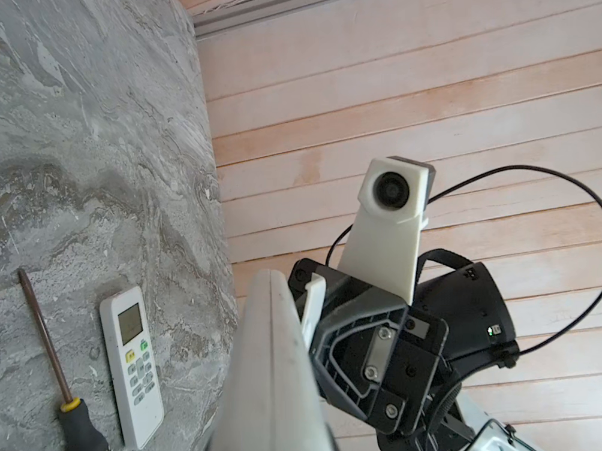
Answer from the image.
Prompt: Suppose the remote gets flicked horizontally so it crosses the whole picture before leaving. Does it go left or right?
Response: Right.

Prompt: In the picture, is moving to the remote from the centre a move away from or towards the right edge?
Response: Away from.

